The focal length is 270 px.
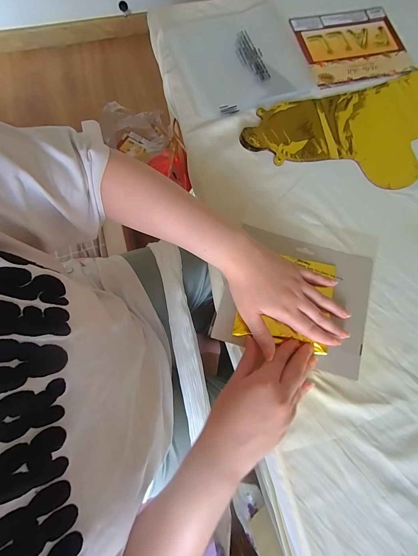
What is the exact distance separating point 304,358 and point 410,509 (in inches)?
7.78

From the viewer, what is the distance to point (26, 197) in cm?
24.8

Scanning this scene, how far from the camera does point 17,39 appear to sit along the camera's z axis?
1.37 m

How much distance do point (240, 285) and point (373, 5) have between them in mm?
611

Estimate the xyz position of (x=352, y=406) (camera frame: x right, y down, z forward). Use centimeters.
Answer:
(17.6, 15.6, 33.3)

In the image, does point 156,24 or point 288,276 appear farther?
point 156,24

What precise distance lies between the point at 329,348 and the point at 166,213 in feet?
0.87

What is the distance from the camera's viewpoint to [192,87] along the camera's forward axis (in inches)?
17.27

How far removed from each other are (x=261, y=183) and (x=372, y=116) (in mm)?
232

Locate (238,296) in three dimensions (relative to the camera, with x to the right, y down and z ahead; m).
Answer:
(0.035, 0.021, 0.324)

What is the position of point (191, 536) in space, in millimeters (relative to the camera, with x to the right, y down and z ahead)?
(-17, 252, 274)

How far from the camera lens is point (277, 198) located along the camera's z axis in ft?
1.33

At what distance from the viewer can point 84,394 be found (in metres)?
0.25

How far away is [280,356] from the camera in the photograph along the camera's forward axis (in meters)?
0.32

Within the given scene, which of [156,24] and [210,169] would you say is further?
[156,24]

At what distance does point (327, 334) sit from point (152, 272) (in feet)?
1.19

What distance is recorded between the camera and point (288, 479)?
31.7 cm

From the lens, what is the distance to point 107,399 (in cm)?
27.1

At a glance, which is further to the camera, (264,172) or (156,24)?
(156,24)

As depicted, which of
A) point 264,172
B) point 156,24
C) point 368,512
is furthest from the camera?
point 156,24

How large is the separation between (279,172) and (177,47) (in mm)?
290

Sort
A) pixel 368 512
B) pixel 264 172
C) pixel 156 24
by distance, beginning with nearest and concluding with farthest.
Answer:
1. pixel 368 512
2. pixel 264 172
3. pixel 156 24

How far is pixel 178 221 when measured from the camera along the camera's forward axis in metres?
0.32
